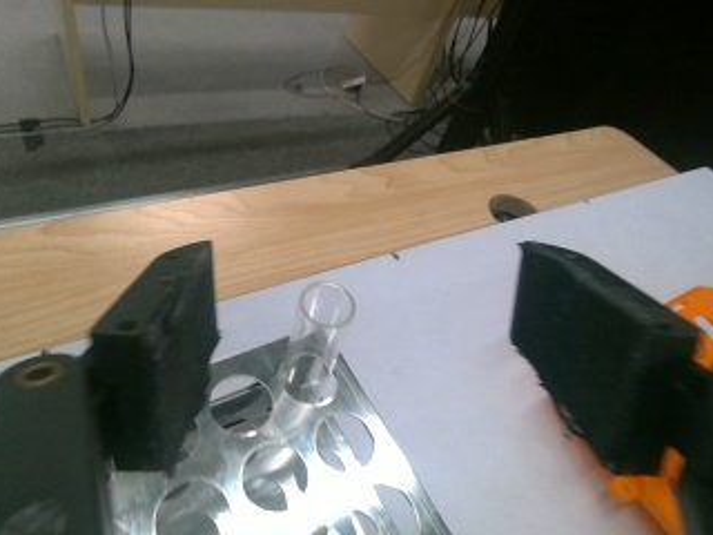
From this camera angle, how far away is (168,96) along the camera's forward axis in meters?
1.517

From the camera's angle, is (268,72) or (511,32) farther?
(268,72)

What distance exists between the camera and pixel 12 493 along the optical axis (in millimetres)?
45

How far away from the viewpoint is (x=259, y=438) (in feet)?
0.449

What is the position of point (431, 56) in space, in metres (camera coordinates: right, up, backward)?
(0.259, 0.740, -1.723)

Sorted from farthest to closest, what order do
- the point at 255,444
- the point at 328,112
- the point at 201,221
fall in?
the point at 328,112
the point at 201,221
the point at 255,444

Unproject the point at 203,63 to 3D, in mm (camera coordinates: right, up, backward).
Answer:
(-553, 738, -1705)

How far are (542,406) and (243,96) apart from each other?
1.587 meters

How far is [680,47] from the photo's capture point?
3.511 feet

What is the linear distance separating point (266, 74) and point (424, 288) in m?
1.680

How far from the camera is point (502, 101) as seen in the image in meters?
1.423

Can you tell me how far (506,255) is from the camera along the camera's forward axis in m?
0.340

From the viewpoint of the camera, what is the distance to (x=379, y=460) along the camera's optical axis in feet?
0.472

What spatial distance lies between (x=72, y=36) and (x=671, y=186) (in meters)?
1.360

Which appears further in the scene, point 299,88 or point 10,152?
point 299,88

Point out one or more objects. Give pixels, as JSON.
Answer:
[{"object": "clear tube", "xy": [317, 344]}]

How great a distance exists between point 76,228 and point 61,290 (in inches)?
1.90

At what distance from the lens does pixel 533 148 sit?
1.619 feet
